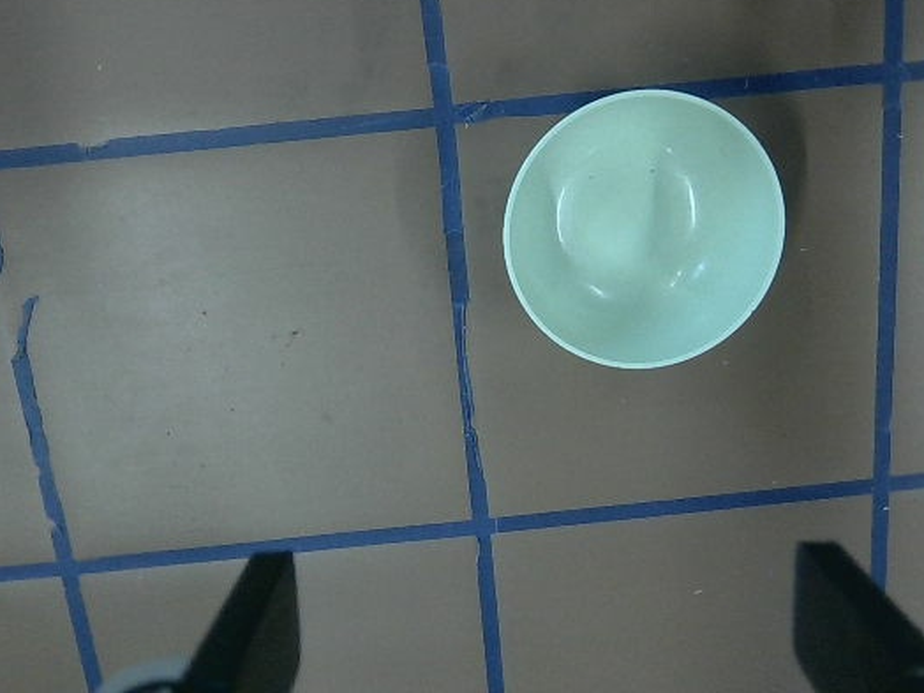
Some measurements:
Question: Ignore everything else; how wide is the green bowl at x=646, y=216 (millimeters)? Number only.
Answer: 135

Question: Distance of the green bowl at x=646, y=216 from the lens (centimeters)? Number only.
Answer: 44.6

